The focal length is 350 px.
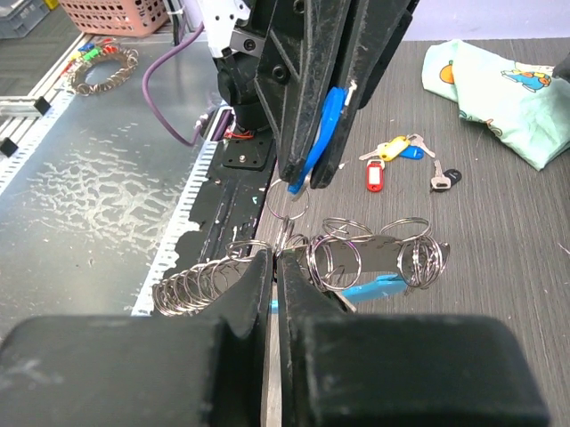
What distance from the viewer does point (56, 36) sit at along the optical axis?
2635mm

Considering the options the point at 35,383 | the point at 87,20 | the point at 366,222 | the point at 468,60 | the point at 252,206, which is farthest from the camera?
the point at 87,20

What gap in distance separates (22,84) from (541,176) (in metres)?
2.897

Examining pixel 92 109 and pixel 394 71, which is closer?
pixel 394 71

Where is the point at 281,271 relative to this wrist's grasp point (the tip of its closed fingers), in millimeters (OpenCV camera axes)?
(3, 1, -31)

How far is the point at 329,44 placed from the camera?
119 millimetres

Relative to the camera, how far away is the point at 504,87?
50.3 centimetres

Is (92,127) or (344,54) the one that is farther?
(92,127)

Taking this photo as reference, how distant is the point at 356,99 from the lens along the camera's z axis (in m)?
0.120

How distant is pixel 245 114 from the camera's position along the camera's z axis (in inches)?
21.28

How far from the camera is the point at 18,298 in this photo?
1.559ft

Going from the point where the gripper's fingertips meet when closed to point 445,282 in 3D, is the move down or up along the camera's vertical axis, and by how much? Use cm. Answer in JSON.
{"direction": "down", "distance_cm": 5.8}

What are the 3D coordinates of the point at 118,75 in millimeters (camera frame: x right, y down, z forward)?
(-338, -297, 722)

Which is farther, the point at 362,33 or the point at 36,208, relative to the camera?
the point at 36,208

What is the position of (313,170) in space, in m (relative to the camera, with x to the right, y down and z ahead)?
(0.012, -0.017, 0.123)

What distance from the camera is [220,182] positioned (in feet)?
1.745

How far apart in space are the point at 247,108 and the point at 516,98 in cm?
38.8

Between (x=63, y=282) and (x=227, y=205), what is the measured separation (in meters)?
0.249

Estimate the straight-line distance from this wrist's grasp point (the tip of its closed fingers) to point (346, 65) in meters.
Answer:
0.080

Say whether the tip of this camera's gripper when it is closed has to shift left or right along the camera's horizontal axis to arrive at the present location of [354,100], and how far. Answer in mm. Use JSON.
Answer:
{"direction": "right", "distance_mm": 28}

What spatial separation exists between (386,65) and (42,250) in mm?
546

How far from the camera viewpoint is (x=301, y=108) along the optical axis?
117 millimetres

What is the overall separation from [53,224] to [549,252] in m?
0.681

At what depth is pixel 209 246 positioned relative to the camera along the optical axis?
0.475m

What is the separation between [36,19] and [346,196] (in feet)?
11.332

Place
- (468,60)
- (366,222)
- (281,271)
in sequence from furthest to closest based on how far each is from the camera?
1. (468,60)
2. (366,222)
3. (281,271)

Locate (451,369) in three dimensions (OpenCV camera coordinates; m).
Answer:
(0.015, 0.014, 0.031)
